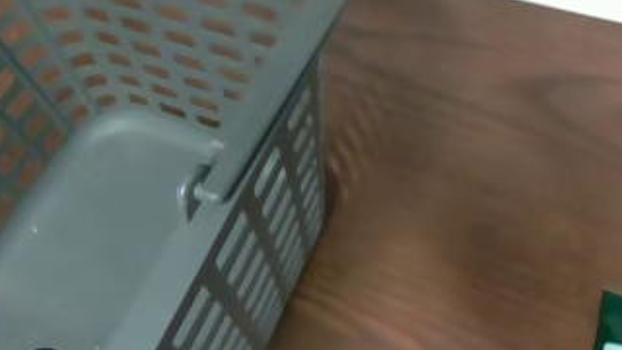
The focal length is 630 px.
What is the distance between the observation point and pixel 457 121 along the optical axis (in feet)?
1.773

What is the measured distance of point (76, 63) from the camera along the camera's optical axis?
1.618 feet

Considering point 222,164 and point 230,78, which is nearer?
point 222,164

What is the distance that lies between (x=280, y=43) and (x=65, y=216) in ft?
1.108

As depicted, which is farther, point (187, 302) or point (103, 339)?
point (103, 339)

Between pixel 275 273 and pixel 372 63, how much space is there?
284 millimetres

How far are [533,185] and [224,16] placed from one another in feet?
0.920

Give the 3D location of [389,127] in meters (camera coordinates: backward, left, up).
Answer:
(-0.546, -0.069, 0.041)

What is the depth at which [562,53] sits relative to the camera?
55.9cm

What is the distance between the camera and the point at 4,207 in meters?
0.494

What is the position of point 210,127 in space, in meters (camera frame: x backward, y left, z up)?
(-0.516, 0.080, 0.039)

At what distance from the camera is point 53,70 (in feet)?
1.605

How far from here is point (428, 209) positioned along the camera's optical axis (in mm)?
504

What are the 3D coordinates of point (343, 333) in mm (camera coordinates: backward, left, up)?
(-467, -24, -116)

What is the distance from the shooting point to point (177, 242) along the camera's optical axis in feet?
0.705

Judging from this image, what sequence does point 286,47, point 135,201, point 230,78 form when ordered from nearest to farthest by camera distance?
point 286,47 < point 230,78 < point 135,201

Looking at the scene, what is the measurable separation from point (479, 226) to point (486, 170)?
5.2 centimetres

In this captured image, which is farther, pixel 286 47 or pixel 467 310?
pixel 467 310

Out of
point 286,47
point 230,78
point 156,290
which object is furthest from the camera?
point 230,78

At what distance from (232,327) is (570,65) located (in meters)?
0.402

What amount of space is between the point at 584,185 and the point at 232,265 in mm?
339

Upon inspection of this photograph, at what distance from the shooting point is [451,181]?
513 mm

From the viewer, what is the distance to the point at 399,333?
460 mm
